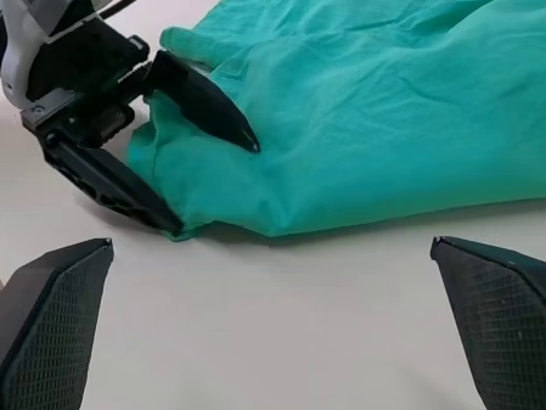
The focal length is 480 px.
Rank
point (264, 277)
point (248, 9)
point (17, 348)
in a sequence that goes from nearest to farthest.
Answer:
point (17, 348), point (264, 277), point (248, 9)

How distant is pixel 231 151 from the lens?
0.244 m

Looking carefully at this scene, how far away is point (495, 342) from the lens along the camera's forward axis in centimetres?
8.4

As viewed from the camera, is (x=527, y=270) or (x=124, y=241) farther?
(x=124, y=241)

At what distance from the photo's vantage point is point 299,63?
0.954 ft

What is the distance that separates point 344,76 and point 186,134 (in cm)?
9.1

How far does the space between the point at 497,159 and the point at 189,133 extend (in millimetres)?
147

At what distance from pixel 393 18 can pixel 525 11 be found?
0.085m

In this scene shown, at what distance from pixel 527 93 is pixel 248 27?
21.6cm

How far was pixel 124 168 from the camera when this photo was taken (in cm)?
22.4

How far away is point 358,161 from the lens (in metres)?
0.222

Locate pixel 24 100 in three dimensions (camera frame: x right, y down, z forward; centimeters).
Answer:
(-12.5, -5.3, 22.9)

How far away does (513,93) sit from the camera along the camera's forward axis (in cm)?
22.7

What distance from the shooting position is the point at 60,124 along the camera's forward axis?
0.220 meters

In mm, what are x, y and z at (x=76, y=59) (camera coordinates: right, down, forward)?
(-95, -71, 222)

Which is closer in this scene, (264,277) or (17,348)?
(17,348)

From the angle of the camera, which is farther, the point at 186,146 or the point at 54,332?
the point at 186,146

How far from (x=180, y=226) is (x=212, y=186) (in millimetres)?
24

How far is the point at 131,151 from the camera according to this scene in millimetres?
244

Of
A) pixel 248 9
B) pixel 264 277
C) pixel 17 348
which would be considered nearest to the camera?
pixel 17 348

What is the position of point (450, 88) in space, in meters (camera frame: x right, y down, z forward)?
(0.084, -0.055, 0.236)

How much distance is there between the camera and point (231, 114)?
246mm
